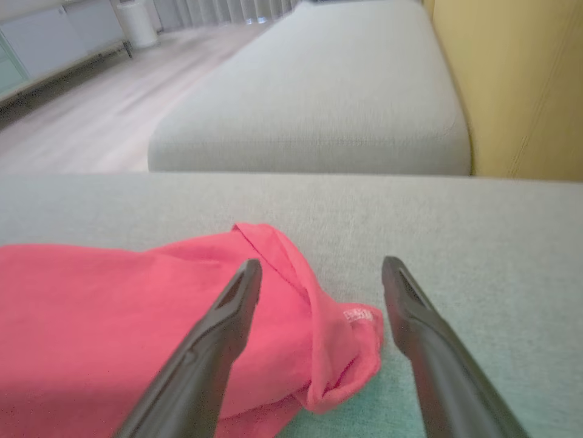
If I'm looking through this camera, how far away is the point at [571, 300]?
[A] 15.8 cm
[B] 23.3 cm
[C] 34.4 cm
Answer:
A
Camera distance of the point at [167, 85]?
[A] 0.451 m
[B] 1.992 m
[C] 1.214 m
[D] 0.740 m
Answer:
B
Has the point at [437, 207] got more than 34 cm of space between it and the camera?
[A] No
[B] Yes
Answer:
A
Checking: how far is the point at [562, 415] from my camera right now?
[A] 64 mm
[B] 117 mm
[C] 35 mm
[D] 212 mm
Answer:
B
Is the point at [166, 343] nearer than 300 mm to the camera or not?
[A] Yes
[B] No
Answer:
A
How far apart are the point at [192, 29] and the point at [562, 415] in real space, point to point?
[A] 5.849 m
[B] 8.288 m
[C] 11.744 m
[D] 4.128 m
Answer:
D
